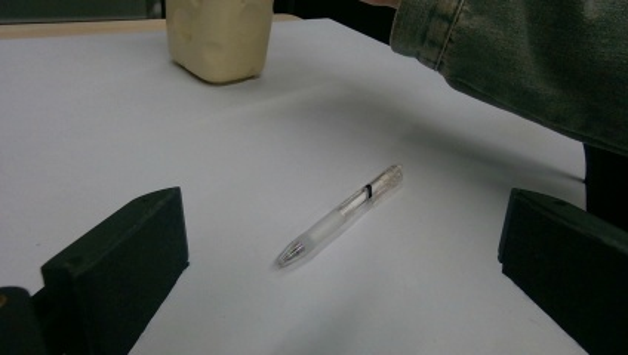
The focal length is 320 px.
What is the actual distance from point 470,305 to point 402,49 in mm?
216

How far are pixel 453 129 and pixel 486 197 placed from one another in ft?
0.401

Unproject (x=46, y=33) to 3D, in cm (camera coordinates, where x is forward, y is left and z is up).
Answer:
(36.3, 30.4, 16.4)

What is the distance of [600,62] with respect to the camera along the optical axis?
223 mm

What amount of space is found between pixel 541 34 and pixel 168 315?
1.008 feet

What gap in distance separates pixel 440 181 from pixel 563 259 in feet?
0.733

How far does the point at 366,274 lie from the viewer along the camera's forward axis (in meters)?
0.193

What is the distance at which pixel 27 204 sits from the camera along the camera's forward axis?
17.3 cm

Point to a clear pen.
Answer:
(342, 215)

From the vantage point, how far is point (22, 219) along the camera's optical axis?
166mm

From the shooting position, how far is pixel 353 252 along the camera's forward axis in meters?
0.203

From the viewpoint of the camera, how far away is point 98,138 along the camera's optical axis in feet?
0.742

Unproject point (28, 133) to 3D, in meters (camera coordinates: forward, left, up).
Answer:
(0.213, 0.191, 0.029)

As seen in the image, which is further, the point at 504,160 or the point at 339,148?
the point at 504,160

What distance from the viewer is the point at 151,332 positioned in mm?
141

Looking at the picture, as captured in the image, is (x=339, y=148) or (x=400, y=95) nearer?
(x=339, y=148)

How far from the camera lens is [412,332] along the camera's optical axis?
0.560ft

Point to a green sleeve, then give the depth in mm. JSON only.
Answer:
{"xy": [519, 67], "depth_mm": 250}

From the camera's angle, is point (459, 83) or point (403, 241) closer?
point (403, 241)
